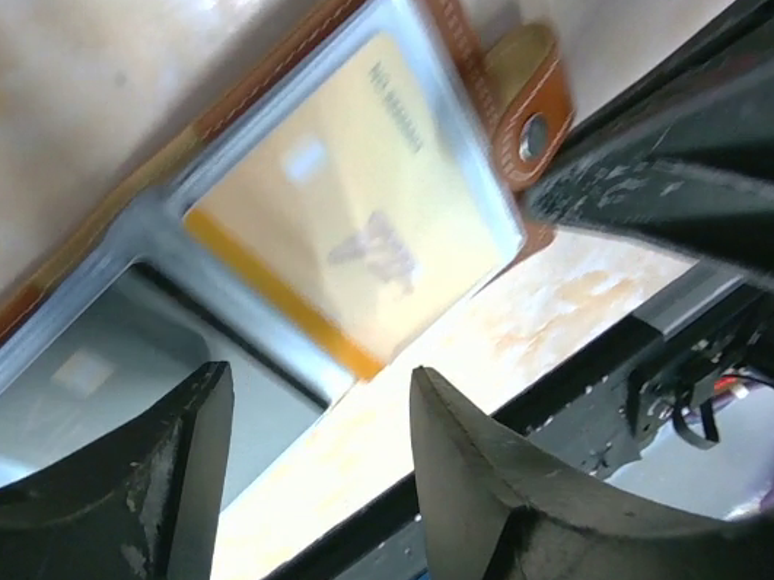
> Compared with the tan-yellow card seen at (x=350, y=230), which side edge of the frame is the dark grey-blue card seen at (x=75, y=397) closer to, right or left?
left
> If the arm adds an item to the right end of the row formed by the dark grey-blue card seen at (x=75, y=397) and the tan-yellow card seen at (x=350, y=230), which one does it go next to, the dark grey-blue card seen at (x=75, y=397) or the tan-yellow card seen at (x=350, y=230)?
the tan-yellow card
